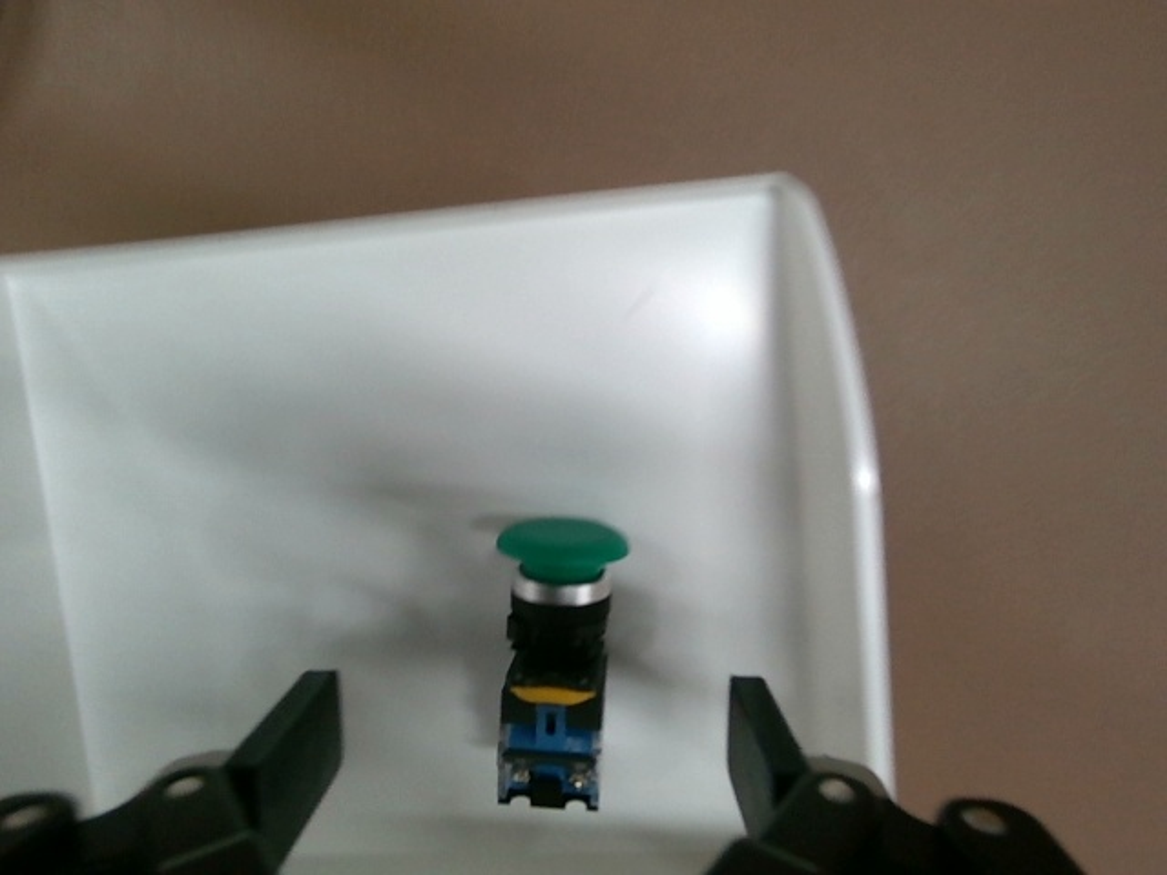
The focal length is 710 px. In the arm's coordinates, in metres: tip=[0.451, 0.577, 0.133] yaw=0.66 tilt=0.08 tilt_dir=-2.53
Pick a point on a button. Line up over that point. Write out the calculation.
Button: at (557, 638)
Going straight down, the gripper lands at: (561, 629)
Gap right in the picture ≈ -0.002 m
Gap up in the picture ≈ -0.002 m
Picture right, in the arm's axes = (cos(yaw), sin(yaw)) = (cos(0.66), sin(0.66)) = (0.790, 0.613)
Picture up, in the arm's axes = (-sin(yaw), cos(yaw)) = (-0.613, 0.790)
Move = gap right * picture right + gap up * picture up = -0.002 * (0.790, 0.613) + (-0.002) * (-0.613, 0.790) = (0.000, -0.003) m
Target = tip + move = (0.451, 0.577) + (0.000, -0.003) = (0.451, 0.574) m
Length of the move = sqrt(0.000^2 + (-0.003)^2) = 0.003 m
Lined up already (within 0.02 m)? 0.003 < 0.02, so yes
